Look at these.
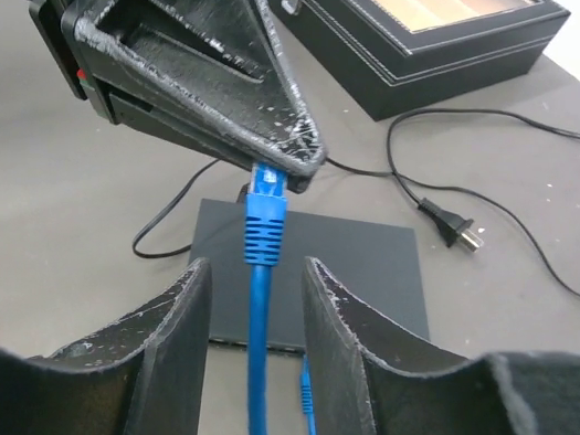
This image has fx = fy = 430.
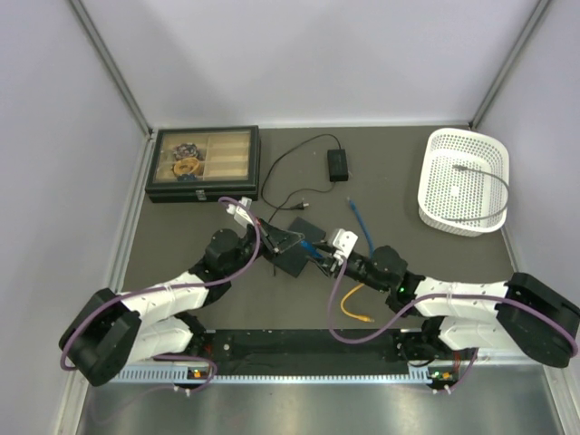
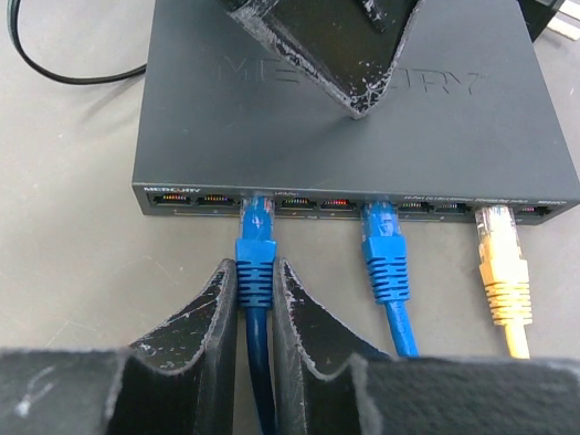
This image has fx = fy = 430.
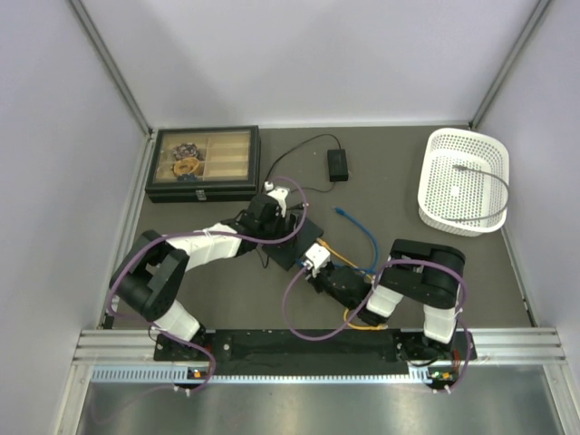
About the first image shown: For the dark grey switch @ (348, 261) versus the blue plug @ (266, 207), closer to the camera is the blue plug.
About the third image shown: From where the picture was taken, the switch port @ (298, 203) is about 15.8 cm away.
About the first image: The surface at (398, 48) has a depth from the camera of 37.7 cm.
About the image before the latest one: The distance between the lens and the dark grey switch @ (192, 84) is 15.6 cm.
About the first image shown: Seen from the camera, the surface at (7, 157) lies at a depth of 32.8 cm.
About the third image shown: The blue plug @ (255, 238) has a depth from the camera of 14.6 cm.
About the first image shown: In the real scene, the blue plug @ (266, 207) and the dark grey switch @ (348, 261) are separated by 17.1 cm, point to point.
